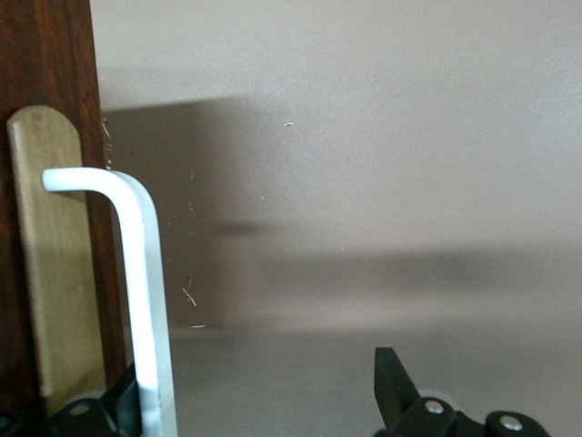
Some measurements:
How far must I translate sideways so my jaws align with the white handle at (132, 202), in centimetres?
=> left by 4.0cm
